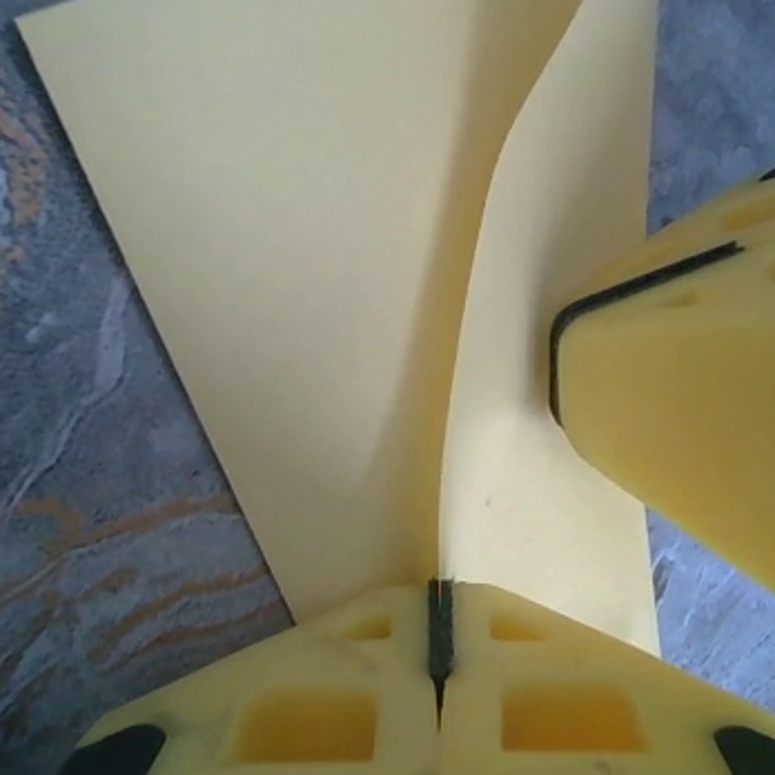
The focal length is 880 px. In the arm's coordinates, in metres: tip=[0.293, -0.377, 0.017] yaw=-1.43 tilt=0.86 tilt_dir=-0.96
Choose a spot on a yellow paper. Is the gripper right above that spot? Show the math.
Yellow paper: pixel (292, 105)
Spot straight below the gripper: (405, 623)
Offset right in the picture ≈ -0.017 m
Offset up in the picture ≈ 0.054 m
Picture right, in the arm's axes = (cos(yaw), sin(yaw)) = (cos(-1.43), sin(-1.43)) = (0.140, -0.990)
Picture up, in the arm's axes = (-sin(yaw), cos(yaw)) = (0.990, 0.140)
Move = offset right × picture right + offset up × picture up = -0.017 × (0.140, -0.990) + 0.054 × (0.990, 0.140) = (0.051, 0.024) m
Goal = tip + move = (0.293, -0.377) + (0.051, 0.024) = (0.344, -0.353) m
Length of the move = √(0.051² + 0.024²) = 0.056 m
Lined up (within 0.02 m)? 0.056 ≥ 0.02, so no
